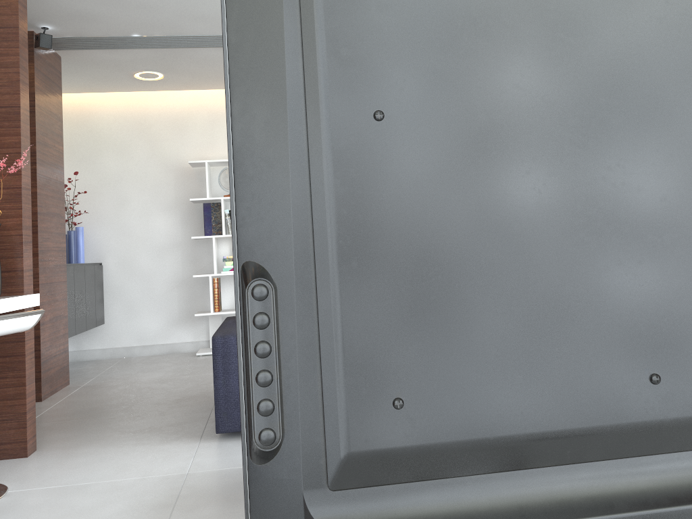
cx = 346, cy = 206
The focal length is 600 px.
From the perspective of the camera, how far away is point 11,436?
2808 mm

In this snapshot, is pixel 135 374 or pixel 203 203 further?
pixel 203 203

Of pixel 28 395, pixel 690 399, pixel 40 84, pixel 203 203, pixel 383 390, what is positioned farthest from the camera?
pixel 203 203

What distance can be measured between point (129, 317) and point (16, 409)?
117 inches

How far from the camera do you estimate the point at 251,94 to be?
46 centimetres

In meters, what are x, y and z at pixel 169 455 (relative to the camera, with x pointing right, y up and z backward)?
(-0.80, -1.13, -2.71)

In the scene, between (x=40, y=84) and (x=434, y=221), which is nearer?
(x=434, y=221)

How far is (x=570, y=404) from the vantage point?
45 cm

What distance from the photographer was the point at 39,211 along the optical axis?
4.12 meters

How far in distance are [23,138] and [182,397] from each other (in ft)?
6.24

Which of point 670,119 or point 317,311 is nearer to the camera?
point 317,311

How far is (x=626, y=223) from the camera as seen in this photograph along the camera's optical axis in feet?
1.54

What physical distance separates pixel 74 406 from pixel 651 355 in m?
4.04

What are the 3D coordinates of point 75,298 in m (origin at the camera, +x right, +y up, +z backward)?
(-2.22, -0.75, -4.89)

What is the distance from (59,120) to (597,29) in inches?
190

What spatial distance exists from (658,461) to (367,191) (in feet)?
1.02

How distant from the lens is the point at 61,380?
4363 millimetres

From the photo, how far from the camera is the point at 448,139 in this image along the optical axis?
457mm

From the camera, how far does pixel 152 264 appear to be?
581cm

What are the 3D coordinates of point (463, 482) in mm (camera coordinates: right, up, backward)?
(88, -206, -445)

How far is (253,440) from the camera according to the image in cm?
43

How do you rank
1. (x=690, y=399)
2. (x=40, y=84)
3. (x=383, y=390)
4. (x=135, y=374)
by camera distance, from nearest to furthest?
(x=383, y=390) → (x=690, y=399) → (x=40, y=84) → (x=135, y=374)

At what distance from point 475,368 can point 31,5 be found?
419 centimetres
